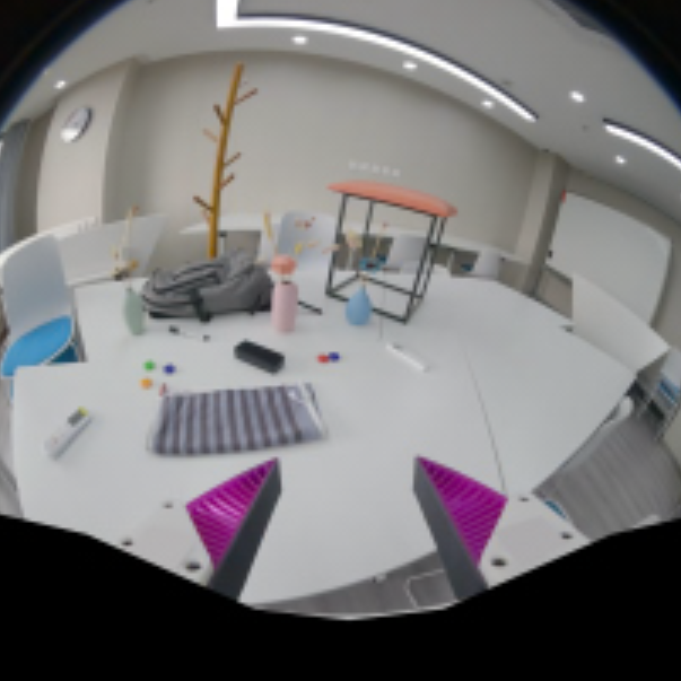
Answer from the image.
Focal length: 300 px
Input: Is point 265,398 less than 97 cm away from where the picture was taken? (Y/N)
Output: Y
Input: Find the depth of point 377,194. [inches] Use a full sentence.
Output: From the viewpoint of this photo, point 377,194 is 34.0 in away.
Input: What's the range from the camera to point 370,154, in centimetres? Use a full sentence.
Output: The camera is separated from point 370,154 by 263.9 cm.
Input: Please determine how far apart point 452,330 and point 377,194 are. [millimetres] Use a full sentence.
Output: The distance from point 452,330 to point 377,194 is 590 mm.
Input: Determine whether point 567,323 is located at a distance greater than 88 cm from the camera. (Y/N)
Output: Y
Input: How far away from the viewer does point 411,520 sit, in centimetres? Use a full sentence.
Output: Point 411,520 sits 42.8 cm from the camera.
